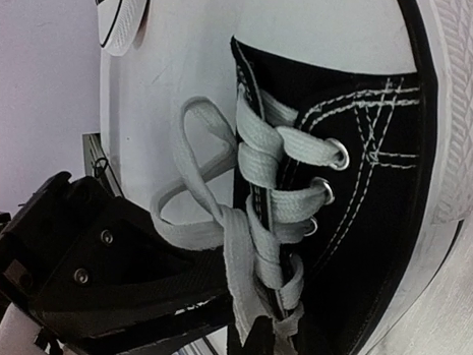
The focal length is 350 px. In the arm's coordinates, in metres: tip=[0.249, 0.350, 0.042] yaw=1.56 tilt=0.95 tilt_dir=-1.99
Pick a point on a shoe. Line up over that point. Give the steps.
Shoe: pixel (358, 45)
Going straight down, the gripper lands at: (294, 325)
Gap right in the image ≈ 0.015 m
Gap up in the image ≈ 0.077 m
Image right, in the arm's axes = (cos(yaw), sin(yaw)) = (cos(1.56), sin(1.56)) = (0.011, 1.000)
Image up, in the arm's axes = (-sin(yaw), cos(yaw)) = (-1.000, 0.011)
Move = gap right × image right + gap up × image up = 0.015 × (0.011, 1.000) + 0.077 × (-1.000, 0.011) = (-0.077, 0.016) m
Target = tip + move = (0.249, 0.350) + (-0.077, 0.016) = (0.172, 0.366) m
Length of the move = √((-0.077)² + 0.016²) = 0.079 m
Already lined up (within 0.02 m)? 0.079 ≥ 0.02, so no
